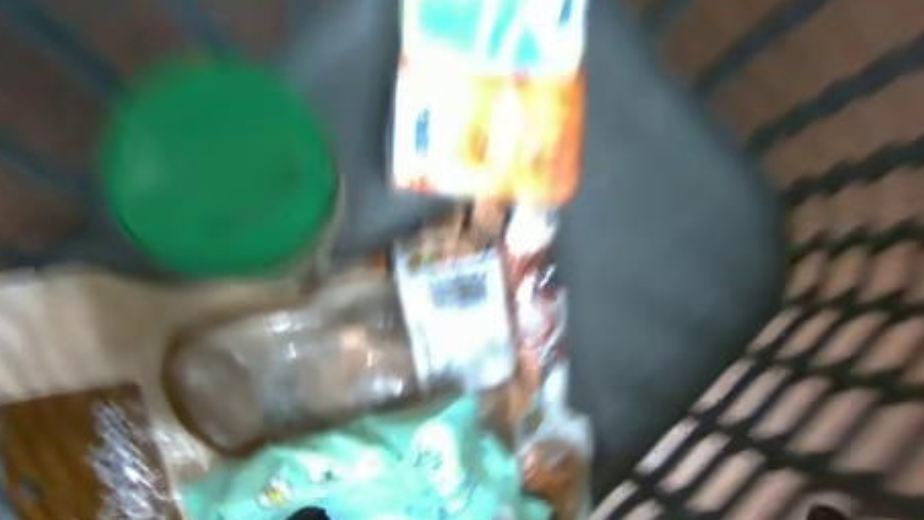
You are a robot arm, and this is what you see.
### Suppose the image were accidentally flipped horizontally. Would the mint-green packet at (x=400, y=506) then show up to the right or left of the green lid?
left

### If the green lid and the mint-green packet at (x=400, y=506) were packed into a tray keeping their left-to-right order from the photo, which end would the green lid go in, left or right?
left

### Suppose the image is a map with north at the top. Is the mint-green packet at (x=400, y=506) north of the green lid?
no

### After applying np.flipud to the image, which would appear lower, the mint-green packet at (x=400, y=506) or the green lid?
the green lid

